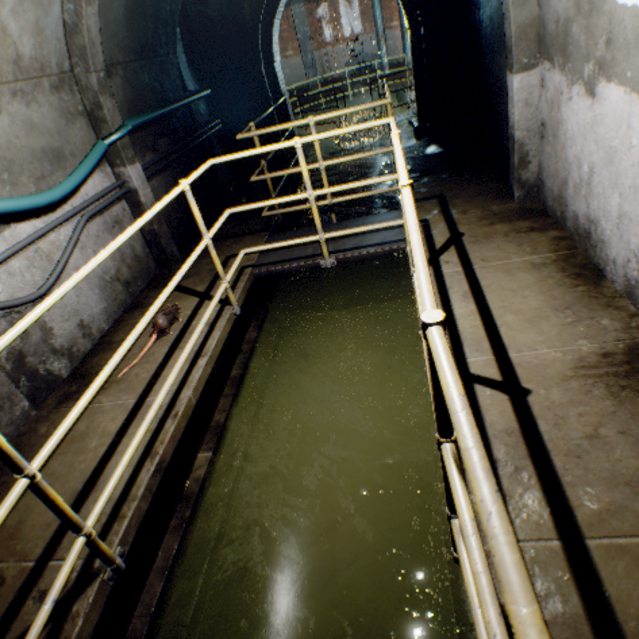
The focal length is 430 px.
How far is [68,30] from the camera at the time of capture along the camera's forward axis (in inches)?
167

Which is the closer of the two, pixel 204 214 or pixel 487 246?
pixel 487 246

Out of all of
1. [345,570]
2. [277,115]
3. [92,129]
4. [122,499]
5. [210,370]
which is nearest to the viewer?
[122,499]

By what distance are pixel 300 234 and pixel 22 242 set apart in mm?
2968

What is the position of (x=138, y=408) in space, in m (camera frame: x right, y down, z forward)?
(-1.38, 0.68, 3.31)

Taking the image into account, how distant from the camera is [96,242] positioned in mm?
4593

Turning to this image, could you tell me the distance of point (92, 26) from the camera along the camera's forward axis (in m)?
4.32

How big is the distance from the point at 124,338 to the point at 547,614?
399 centimetres

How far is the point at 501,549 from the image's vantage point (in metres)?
0.69

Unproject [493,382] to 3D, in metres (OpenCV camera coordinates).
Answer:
(1.08, 0.40, 2.64)

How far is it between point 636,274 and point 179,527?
143 inches

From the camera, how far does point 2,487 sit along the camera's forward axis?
2950 mm

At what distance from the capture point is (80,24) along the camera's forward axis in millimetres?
4218

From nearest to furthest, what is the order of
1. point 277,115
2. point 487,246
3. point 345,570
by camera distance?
point 345,570
point 487,246
point 277,115

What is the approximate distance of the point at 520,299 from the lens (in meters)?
3.28

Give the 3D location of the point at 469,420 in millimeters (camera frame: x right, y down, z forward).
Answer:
(321, 218, 914)

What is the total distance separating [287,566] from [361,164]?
33.8ft

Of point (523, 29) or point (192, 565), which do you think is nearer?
point (192, 565)

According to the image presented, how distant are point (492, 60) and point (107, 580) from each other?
6684 mm

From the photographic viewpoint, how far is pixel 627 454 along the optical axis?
2.05 m

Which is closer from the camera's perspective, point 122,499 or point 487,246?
point 122,499

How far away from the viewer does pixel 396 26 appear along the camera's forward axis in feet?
71.9

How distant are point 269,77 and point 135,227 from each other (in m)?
9.42
